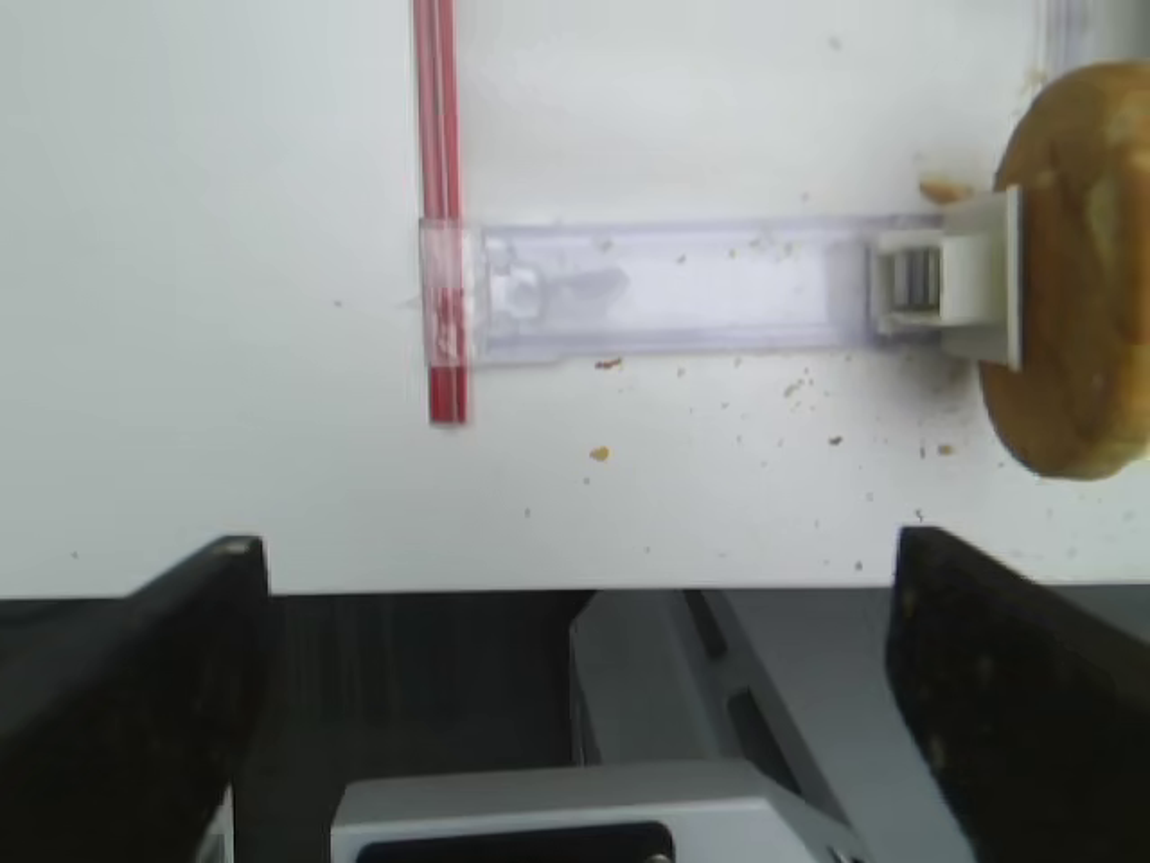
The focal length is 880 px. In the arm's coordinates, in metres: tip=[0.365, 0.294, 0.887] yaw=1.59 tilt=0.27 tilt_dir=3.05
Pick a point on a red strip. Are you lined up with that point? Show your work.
Red strip: pixel (428, 44)
Where the gripper would land: (562, 442)
Error right in the image ≈ -0.035 m
Error up in the image ≈ 0.107 m
Image right, in the arm's axes = (cos(yaw), sin(yaw)) = (cos(1.59), sin(1.59)) = (-0.019, 1.000)
Image up, in the arm's axes = (-sin(yaw), cos(yaw)) = (-1.000, -0.019)
Move = error right × image right + error up × image up = -0.035 × (-0.019, 1.000) + 0.107 × (-1.000, -0.019) = (-0.106, -0.037) m
Target = tip + move = (0.365, 0.294) + (-0.106, -0.037) = (0.259, 0.257) m
Distance to move = √((-0.106)² + (-0.037)²) = 0.112 m
Lined up (within 0.02 m)? 0.112 ≥ 0.02, so no
